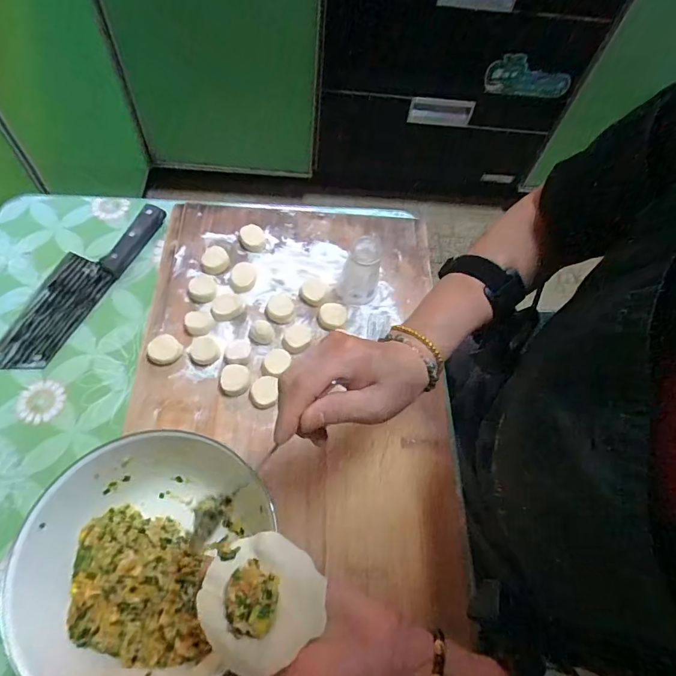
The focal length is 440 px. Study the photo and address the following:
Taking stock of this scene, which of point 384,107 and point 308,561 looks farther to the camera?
point 384,107

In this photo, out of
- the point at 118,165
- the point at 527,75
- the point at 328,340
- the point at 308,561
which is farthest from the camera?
the point at 118,165

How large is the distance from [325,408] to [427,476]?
0.252m

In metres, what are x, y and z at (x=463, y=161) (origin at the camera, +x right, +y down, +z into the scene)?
(0.359, -0.505, 1.262)

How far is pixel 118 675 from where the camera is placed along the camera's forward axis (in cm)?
34.6

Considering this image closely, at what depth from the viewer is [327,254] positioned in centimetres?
60.2

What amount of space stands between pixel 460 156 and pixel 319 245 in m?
0.834

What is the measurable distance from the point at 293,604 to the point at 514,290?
0.297 metres

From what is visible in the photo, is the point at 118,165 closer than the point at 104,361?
No

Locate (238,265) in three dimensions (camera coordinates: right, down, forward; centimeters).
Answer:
(-12.8, -9.4, 56.9)

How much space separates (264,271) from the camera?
577 millimetres

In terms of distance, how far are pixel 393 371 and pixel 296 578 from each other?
6.65 inches

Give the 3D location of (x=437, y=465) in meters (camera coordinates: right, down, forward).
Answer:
(0.112, 0.142, 0.494)

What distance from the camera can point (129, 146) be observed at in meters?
1.160

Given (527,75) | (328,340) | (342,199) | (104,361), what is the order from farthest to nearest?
(342,199) → (527,75) → (104,361) → (328,340)

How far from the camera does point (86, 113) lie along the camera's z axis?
1058 millimetres

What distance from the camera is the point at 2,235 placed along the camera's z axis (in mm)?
594

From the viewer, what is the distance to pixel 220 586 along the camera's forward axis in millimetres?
320

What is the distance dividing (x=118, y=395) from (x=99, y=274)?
0.564ft

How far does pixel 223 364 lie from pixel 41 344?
0.224 metres

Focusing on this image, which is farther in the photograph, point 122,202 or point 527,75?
point 527,75

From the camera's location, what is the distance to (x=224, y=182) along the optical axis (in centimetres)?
130.3

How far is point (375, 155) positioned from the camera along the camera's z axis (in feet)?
4.066
